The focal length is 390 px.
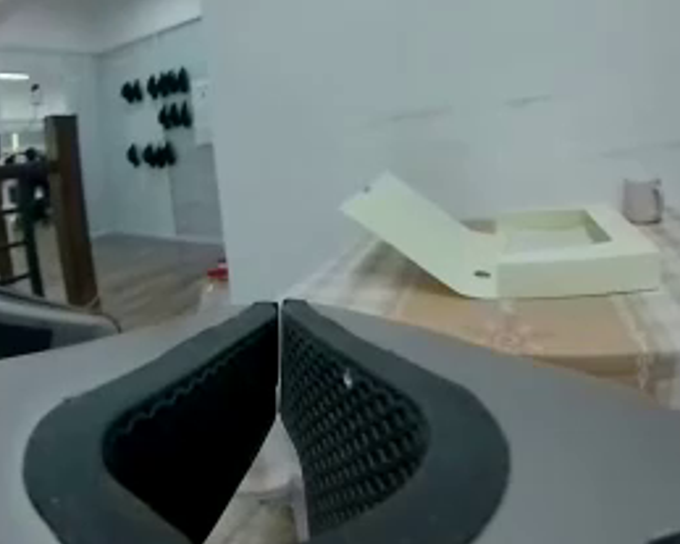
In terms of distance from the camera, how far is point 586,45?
30.58 inches

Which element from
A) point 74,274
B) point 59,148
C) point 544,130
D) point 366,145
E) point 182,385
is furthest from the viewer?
point 74,274

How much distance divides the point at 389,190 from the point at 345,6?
0.576 meters

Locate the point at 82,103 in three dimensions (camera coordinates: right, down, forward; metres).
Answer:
(-3.166, -1.853, 3.937)

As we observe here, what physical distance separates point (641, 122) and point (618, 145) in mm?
79

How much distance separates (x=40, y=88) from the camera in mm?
3476

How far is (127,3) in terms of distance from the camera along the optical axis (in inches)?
130.81

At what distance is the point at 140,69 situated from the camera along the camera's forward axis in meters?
3.674

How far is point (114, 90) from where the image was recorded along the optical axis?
3.940 metres

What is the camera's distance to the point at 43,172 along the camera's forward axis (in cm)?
173.2

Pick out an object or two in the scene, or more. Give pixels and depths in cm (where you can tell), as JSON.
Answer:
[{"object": "box", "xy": [536, 245]}, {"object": "small cup", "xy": [641, 203], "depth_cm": 76.3}]

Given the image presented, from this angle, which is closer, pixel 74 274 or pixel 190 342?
pixel 190 342

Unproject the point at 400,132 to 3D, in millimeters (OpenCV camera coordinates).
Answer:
(170, -360, 1028)

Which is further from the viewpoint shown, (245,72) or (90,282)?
(90,282)

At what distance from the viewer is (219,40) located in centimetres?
114.1

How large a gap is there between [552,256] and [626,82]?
566 millimetres

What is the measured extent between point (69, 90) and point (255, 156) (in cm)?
424.1

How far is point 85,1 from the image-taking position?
3.383 metres
